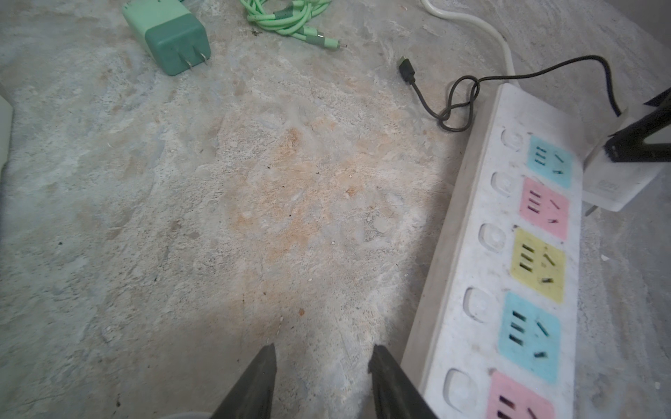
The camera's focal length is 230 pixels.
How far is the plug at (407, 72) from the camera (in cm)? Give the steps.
Real span ~ 2.6 cm
Endpoints: (400, 58), (412, 83)
Apparent span = sqrt((412 - 400)**2 + (83 - 58)**2) = 28 px
Depth = focal length * real span / apparent span = 230 * 2.6 / 28 = 21.4 cm
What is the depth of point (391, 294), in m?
0.156
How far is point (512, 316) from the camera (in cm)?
13.1
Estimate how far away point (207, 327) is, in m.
0.134
